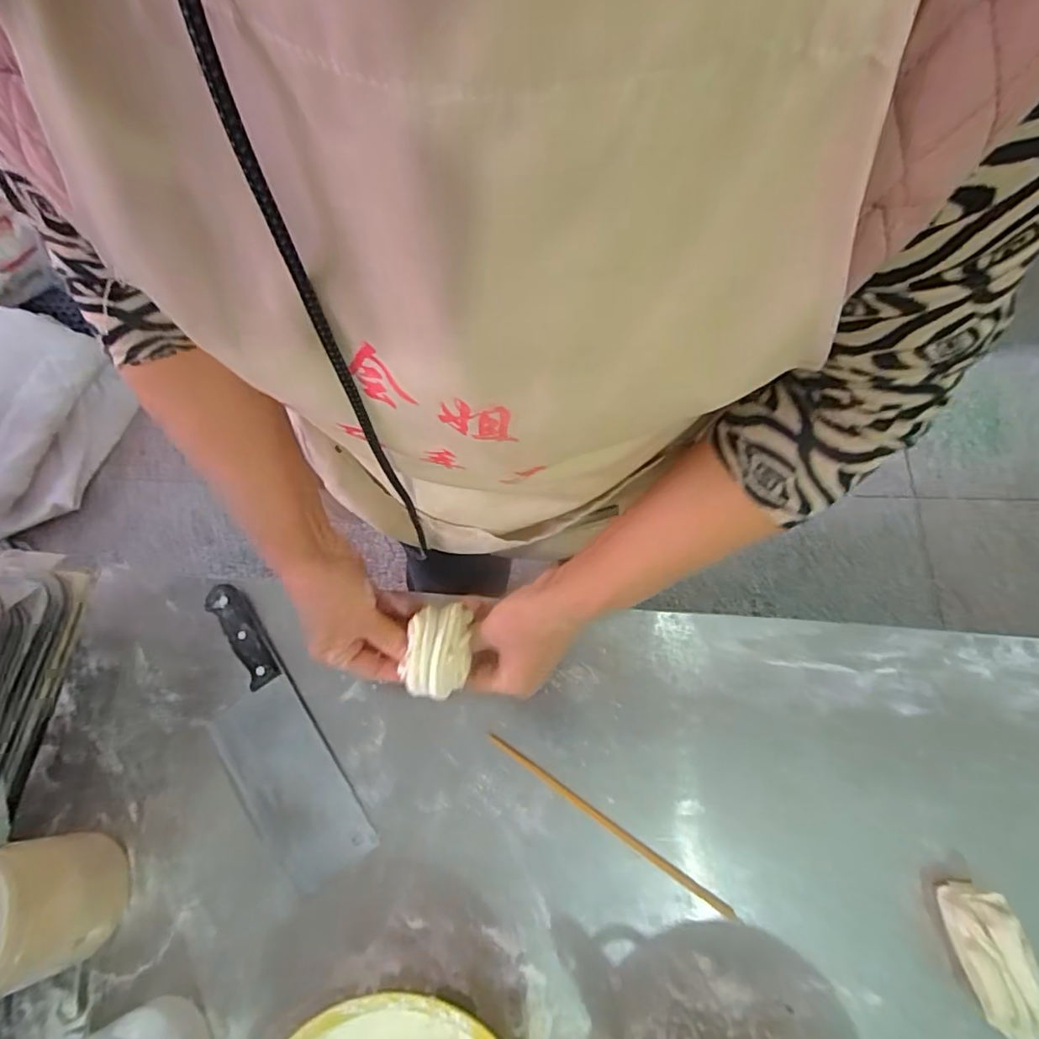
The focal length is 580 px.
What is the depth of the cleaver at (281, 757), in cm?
52.2
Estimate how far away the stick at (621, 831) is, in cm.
49.1
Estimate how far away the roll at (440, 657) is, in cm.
44.7
